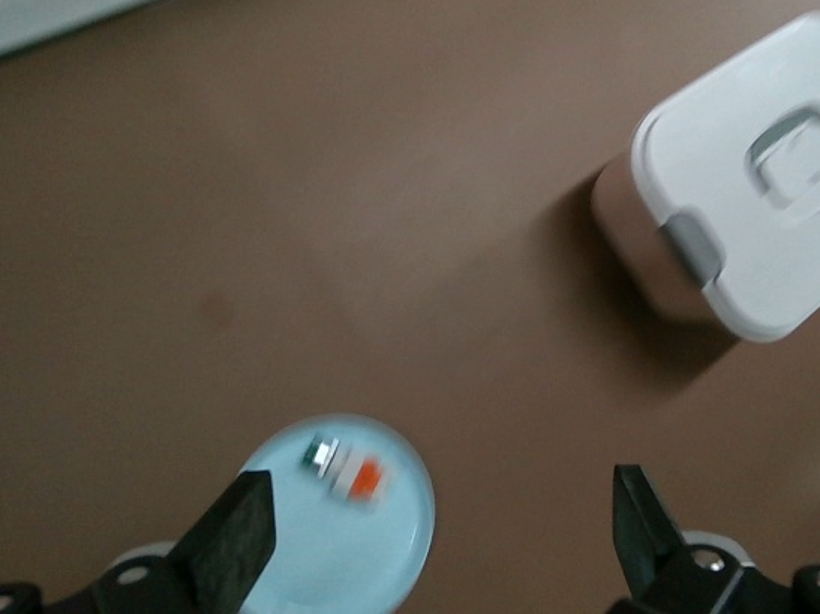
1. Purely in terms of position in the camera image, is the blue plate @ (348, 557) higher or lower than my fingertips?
Lower.
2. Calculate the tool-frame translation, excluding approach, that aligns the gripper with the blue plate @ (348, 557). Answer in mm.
113 millimeters left, then 234 millimeters down.
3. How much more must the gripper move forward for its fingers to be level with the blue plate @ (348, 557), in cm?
33.2 centimeters.
